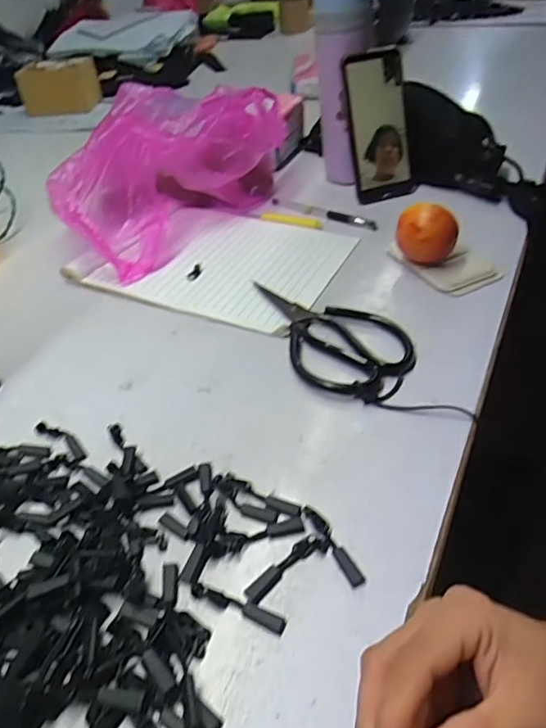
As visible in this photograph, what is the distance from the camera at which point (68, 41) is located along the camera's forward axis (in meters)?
1.227

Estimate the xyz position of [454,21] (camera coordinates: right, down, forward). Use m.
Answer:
(0.482, -0.907, 1.396)

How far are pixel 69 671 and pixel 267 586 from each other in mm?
113

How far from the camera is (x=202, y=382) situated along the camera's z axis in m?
0.445

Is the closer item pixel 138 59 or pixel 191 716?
pixel 191 716

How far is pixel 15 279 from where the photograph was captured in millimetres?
668

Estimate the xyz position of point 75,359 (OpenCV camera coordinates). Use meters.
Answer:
(-0.179, -0.005, 0.478)

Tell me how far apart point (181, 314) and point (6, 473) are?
20.8cm

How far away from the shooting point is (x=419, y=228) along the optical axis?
496mm

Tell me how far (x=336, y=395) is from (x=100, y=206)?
0.341 meters

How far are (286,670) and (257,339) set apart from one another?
0.900ft

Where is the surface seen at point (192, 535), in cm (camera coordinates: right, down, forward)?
(-5.0, 10.7, 33.1)

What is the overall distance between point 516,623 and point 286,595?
123 millimetres

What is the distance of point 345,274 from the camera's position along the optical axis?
53.2cm

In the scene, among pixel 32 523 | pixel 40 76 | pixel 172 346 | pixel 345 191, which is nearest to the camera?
pixel 32 523

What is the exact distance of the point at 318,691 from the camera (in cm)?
26.7

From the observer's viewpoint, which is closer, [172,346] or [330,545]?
[330,545]

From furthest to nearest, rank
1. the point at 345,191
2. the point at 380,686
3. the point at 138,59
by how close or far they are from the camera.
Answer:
the point at 138,59 > the point at 345,191 > the point at 380,686

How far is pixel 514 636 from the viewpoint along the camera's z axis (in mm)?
230

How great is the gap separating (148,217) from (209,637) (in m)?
0.437

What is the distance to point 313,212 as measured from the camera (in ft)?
2.120

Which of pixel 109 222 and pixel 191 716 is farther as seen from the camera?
pixel 109 222

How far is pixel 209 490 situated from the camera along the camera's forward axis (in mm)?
359
